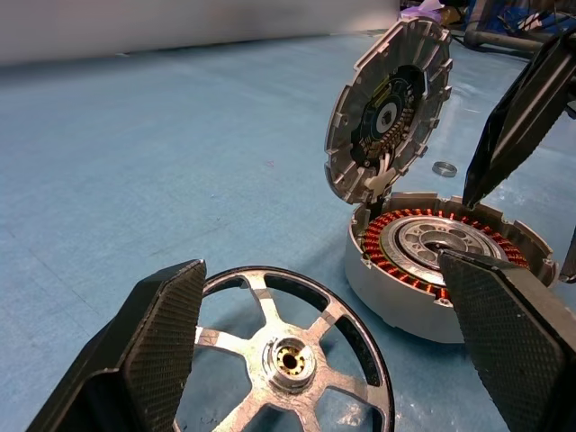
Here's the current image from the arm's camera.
[request] Distance from camera to point (45, 143): does it exceed 0.2 m?
[reply] Yes
[request] How far is it from point (520, 379) over to point (45, 143), in m? Leave out the unit.
[reply] 0.340
[request] Can you tell how far point (40, 334) is from the camera, in m? Leave out the unit.
[reply] 0.149
[request] If you stretched a string from point (193, 265) straight to point (51, 228), how long would it be, in m? Leave out the unit.
[reply] 0.155
